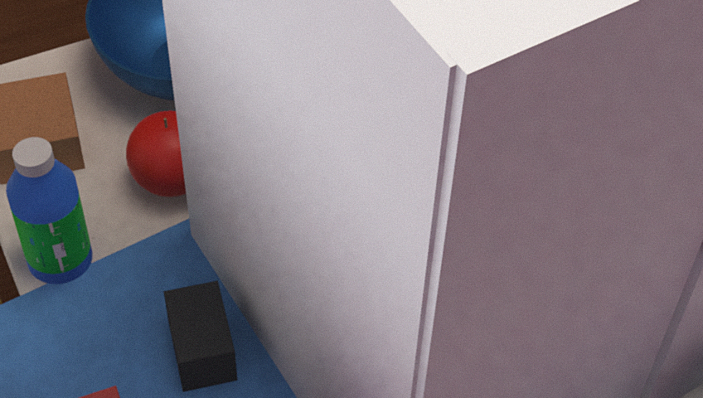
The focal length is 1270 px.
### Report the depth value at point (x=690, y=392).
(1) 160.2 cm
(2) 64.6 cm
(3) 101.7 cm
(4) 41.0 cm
(3) 101.7 cm

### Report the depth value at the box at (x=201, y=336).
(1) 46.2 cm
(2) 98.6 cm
(2) 98.6 cm

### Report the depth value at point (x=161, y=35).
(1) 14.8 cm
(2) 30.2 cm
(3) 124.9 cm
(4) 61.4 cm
(3) 124.9 cm

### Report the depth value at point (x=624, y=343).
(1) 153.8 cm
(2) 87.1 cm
(2) 87.1 cm

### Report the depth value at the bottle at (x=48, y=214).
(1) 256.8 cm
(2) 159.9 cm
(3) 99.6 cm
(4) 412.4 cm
(3) 99.6 cm

